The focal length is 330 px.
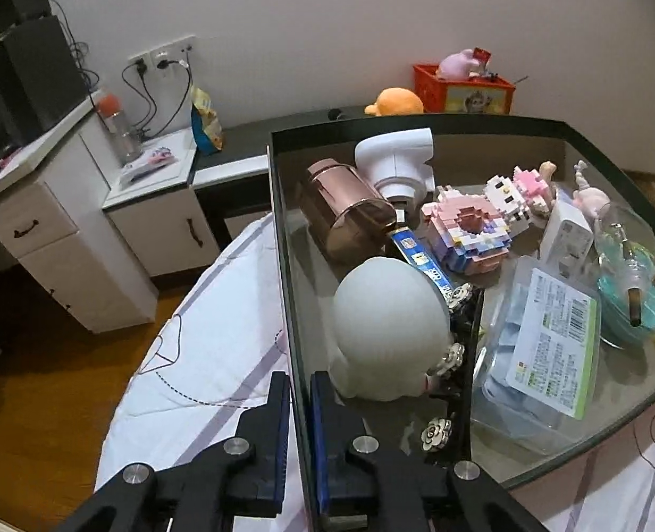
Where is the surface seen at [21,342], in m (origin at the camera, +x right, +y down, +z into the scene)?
(-1.431, 0.322, 0.999)

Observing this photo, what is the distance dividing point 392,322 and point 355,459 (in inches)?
1.69

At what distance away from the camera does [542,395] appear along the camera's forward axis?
0.346ft

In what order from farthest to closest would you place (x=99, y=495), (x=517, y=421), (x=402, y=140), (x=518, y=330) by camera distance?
(x=402, y=140), (x=518, y=330), (x=517, y=421), (x=99, y=495)

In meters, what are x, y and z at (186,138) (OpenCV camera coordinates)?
(-0.460, -0.440, 0.971)

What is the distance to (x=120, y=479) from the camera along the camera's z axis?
0.052 metres

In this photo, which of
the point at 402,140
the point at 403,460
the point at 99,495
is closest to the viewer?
the point at 99,495

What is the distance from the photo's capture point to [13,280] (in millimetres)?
1285

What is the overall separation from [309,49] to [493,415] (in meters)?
1.152

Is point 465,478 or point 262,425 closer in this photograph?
point 465,478

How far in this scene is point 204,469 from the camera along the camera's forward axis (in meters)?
0.061

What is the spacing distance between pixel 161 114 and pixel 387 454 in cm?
123.7

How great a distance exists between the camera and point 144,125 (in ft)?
3.224

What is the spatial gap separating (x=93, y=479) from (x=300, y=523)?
3.419 feet

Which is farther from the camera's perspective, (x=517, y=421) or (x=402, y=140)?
(x=402, y=140)

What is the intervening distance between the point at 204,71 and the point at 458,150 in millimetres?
1021

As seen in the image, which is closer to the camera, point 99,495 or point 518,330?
point 99,495

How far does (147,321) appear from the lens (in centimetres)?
101.4

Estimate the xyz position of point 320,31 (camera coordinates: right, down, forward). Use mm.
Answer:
(-2, -789, 890)

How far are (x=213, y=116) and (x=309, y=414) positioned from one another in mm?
1049

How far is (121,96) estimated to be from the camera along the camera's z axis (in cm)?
87.5

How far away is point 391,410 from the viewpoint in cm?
13.9

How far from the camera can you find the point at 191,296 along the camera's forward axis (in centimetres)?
19.7
